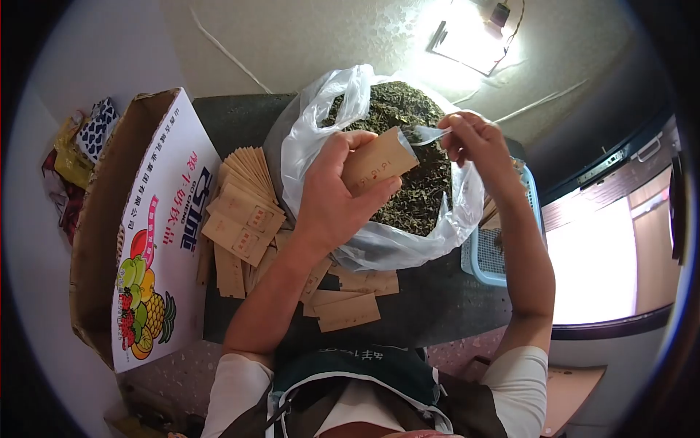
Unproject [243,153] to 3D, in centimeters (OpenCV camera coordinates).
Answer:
(-17.0, -9.4, 33.6)

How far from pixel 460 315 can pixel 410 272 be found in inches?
6.60

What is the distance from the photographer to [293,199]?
27.1 cm

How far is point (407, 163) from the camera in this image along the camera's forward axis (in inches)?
8.30

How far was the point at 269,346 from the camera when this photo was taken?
254 millimetres

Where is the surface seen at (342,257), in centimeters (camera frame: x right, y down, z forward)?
(-0.6, 6.2, 28.7)

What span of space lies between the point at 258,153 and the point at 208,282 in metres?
0.25

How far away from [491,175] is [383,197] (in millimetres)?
133

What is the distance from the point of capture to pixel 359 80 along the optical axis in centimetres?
27.1

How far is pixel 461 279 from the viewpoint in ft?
1.40

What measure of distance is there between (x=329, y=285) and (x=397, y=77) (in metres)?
0.42

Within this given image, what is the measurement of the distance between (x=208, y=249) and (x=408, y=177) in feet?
1.18

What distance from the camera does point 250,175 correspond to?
332mm

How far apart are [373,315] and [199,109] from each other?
0.66m

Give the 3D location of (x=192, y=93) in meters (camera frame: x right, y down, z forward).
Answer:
(-0.448, -0.337, 0.470)

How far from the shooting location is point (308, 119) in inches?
9.58

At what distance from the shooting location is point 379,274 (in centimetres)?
38.9

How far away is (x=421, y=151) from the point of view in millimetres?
347
